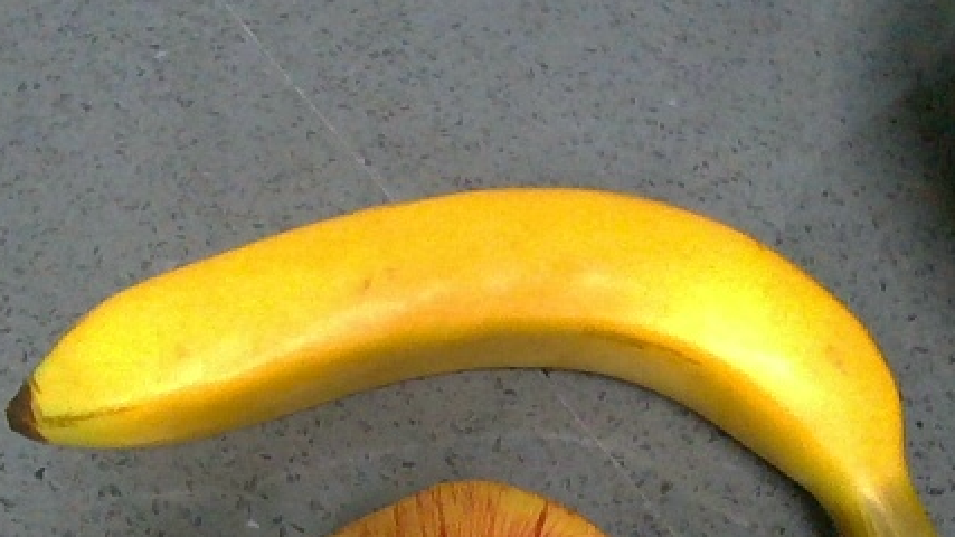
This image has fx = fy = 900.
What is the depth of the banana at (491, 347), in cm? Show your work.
True span ≈ 15.9 cm
Edge pixels: (140, 282), (903, 423)
Apparent span = √((903 − 140)² + (423 − 282)²) = 776 px
Depth = focal length × true span / apparent span = 900 × 15.9 / 776 = 18.4 cm
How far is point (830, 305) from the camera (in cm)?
18.6
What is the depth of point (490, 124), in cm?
25.1
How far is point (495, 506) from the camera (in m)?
0.131
